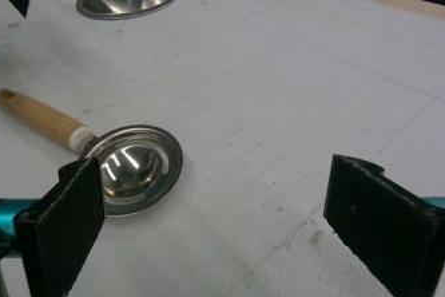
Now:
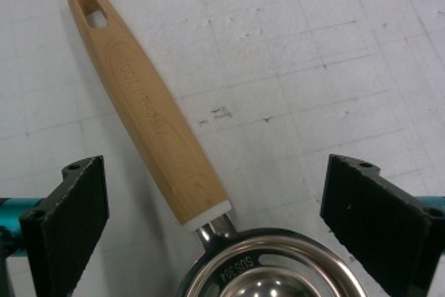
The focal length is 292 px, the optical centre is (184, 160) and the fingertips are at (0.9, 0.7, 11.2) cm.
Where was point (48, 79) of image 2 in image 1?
out of view
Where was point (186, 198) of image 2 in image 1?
[65, 131]
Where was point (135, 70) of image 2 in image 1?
[32, 102]
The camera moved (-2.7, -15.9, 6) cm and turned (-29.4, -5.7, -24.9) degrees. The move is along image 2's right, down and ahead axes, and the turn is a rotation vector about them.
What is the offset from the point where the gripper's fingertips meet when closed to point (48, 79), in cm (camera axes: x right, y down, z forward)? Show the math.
In image 1: out of view, so can't triangulate
Depth ≈ 13.6 cm
Right of the camera = (x − centre x) × depth ÷ focal length = (48 − 184) × 13.6 ÷ 292 = -6.3 cm
Down from the camera = (y − centre y) × depth ÷ focal length = (79 − 160) × 13.6 ÷ 292 = -3.8 cm
Offset = (right, down, depth) − fingertips = (-6.3, -3.8, 13.6) − (0.9, 0.7, 11.2) = (-7.2, -4.5, 2.4) cm
Between the fingers? no
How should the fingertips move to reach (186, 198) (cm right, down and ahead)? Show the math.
In image 1: (65, 131)
Lens distortion: small
With the camera's turn undone = (65, 131) rotated by (29.4, 5.7, 24.9) degrees = (137, -93)
Disparity in y = -93 − 198 = -291 px
Pixels from centre = -93 − 160 = -253 px
Depth = (focal length × move down − pixels from centre × move ahead) ÷ disparity = (292 × (-15.9) − (-253) × 6) ÷ (-291) = (-4642.8 − (-1518)) ÷ (-291) = -3124.8 ÷ (-291) = 10.7 cm
Right of the camera = (x − centre x) × depth ÷ focal length = (186 − 184) × 10.7 ÷ 292 = 0.1 cm
Down from the camera = (y − centre y) × depth ÷ focal length = (198 − 160) × 10.7 ÷ 292 = 1.4 cm
Offset = (right, down, depth) − fingertips = (0.1, 1.4, 10.7) − (0.9, 0.7, 11.2) = (-0.8, 0.7, -0.5) cm
Between the fingers? yes
